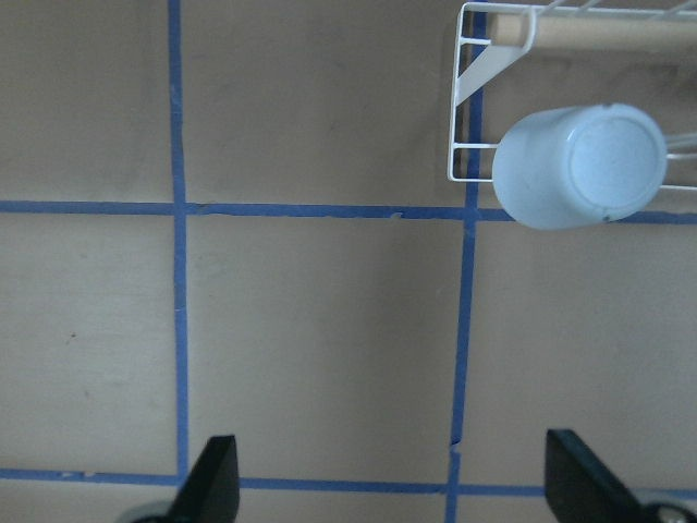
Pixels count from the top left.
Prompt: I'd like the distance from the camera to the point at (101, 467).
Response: Approximately 45.3cm.

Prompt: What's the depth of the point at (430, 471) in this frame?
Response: Approximately 44.6cm.

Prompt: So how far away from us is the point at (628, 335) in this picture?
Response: Approximately 42.4cm.

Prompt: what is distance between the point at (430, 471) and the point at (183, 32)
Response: Approximately 42.0cm.

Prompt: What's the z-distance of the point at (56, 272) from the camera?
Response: Approximately 42.9cm.

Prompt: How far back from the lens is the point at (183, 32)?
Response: Approximately 39.9cm.

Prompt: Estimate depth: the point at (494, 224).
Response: Approximately 41.4cm.

